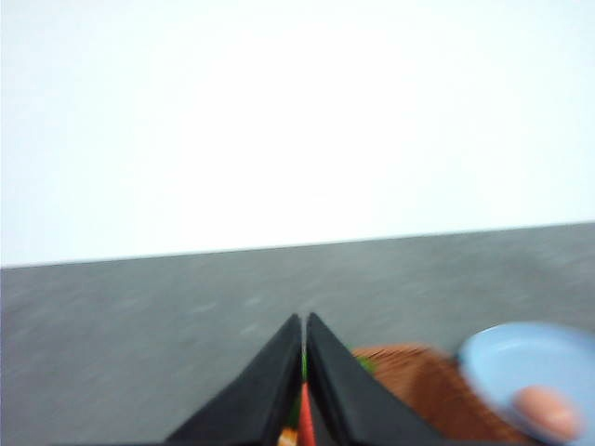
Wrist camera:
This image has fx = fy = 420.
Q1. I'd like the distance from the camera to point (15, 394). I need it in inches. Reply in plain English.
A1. Point (15, 394) has a depth from the camera of 17.5 in.

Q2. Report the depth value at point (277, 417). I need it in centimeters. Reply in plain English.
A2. Point (277, 417) appears at a camera distance of 7.7 cm.

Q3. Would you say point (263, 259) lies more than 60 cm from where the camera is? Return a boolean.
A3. True

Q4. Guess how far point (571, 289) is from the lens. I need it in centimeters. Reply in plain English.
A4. The camera sees point (571, 289) at a depth of 71.4 cm.

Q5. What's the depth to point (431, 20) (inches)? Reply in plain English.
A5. Along the camera's viewing axis, point (431, 20) is 29.9 in out.

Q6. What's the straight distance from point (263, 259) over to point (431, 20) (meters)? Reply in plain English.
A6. A straight line from point (263, 259) to point (431, 20) would be 0.526 m long.

